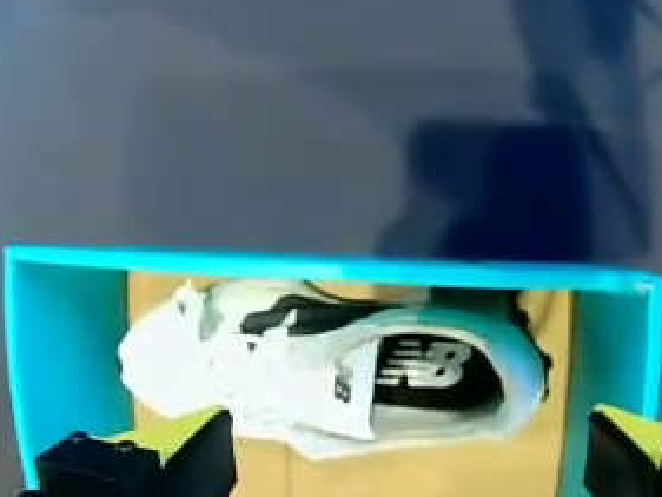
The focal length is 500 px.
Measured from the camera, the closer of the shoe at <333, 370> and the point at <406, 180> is the shoe at <333, 370>.
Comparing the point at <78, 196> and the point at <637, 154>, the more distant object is the point at <78, 196>.
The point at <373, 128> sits 361mm from the camera.
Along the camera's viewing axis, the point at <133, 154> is 410mm out.
